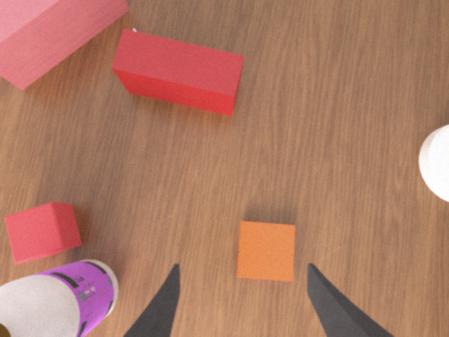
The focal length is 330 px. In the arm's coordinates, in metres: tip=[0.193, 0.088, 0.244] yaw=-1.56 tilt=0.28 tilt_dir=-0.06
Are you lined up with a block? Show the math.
Block: pixel (178, 71)
Spot straight below the gripper: (229, 247)
Error right in the picture ≈ -0.050 m
Error up in the picture ≈ 0.169 m
Picture right, in the arm's axes = (cos(yaw), sin(yaw)) = (cos(-1.56), sin(-1.56)) = (0.011, -1.000)
Picture up, in the arm's axes = (-sin(yaw), cos(yaw)) = (1.000, 0.011)
Move = error right × picture right + error up × picture up = -0.050 × (0.011, -1.000) + 0.169 × (1.000, 0.011) = (0.168, 0.052) m
Goal = tip + move = (0.193, 0.088) + (0.168, 0.052) = (0.361, 0.140) m
Distance to move = √(0.168² + 0.052²) = 0.176 m
Lined up (within 0.02 m)? 0.176 ≥ 0.02, so no
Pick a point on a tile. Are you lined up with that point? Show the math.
Tile: pixel (266, 251)
Spot straight below the gripper: (229, 247)
Error right in the picture ≈ 0.038 m
Error up in the picture ≈ -0.003 m
Picture right, in the arm's axes = (cos(yaw), sin(yaw)) = (cos(-1.56), sin(-1.56)) = (0.011, -1.000)
Picture up, in the arm's axes = (-sin(yaw), cos(yaw)) = (1.000, 0.011)
Move = error right × picture right + error up × picture up = 0.038 × (0.011, -1.000) + (-0.003) × (1.000, 0.011) = (-0.003, -0.038) m
Goal = tip + move = (0.193, 0.088) + (-0.003, -0.038) = (0.190, 0.050) m
Distance to move = √((-0.003)² + (-0.038)²) = 0.038 m
Lined up (within 0.02 m)? 0.038 ≥ 0.02, so no
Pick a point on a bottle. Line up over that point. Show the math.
Bottle: pixel (58, 301)
Spot straight below the gripper: (229, 247)
Error right in the picture ≈ -0.122 m
Error up in the picture ≈ -0.027 m
Picture right, in the arm's axes = (cos(yaw), sin(yaw)) = (cos(-1.56), sin(-1.56)) = (0.011, -1.000)
Picture up, in the arm's axes = (-sin(yaw), cos(yaw)) = (1.000, 0.011)
Move = error right × picture right + error up × picture up = -0.122 × (0.011, -1.000) + (-0.027) × (1.000, 0.011) = (-0.028, 0.122) m
Goal = tip + move = (0.193, 0.088) + (-0.028, 0.122) = (0.165, 0.210) m
Distance to move = √((-0.028)² + 0.122²) = 0.125 m
Lined up already (within 0.02 m)? 0.125 ≥ 0.02, so no
